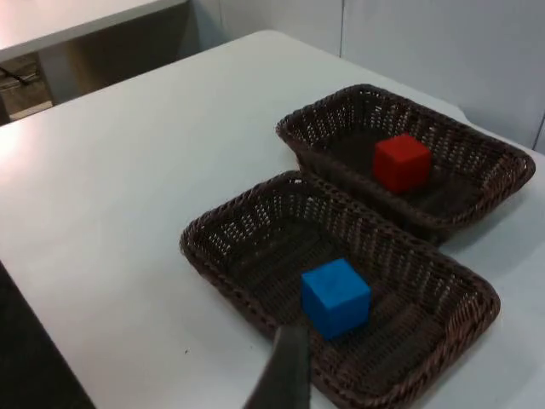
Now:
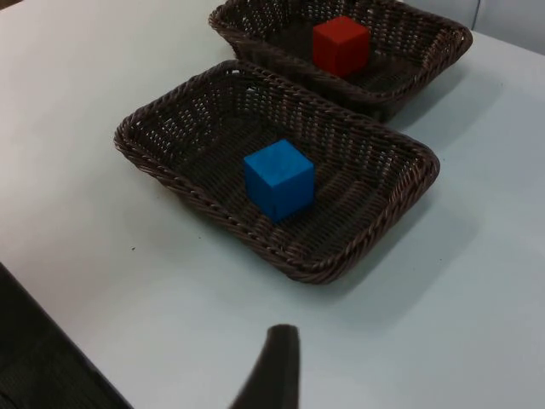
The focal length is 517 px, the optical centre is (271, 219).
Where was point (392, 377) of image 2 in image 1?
out of view
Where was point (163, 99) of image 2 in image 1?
[228, 205]
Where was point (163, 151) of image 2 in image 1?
[223, 253]
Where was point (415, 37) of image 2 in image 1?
[476, 158]
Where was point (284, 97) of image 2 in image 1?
[344, 211]
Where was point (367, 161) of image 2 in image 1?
[424, 286]
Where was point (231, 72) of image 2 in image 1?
[293, 181]
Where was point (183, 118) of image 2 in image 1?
[245, 222]
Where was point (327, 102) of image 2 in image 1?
[386, 223]
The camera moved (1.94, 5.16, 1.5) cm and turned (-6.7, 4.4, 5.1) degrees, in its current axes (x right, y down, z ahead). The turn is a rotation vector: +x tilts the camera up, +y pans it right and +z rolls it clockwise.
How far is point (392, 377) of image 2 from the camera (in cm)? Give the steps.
In image 1: out of view, so can't triangulate
Depth by eye ≈ 40.9 cm
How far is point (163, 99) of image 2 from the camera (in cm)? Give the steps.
In image 1: (228, 205)
Lens distortion: small
Corrected for the turn = (228, 205) rotated by (6.7, -4.4, -5.1) degrees = (183, 149)
Shift in y = 149 - 99 = 50 px
Pixels from centre = 149 - 219 = -70 px
Depth = (focal length × move down - pixels from centre × move ahead) / shift = (517 × 5.16 - (-70) × 1.5) / 50 = (2667.72 - (-105)) / 50 = 2772.72 / 50 = 55.5 cm
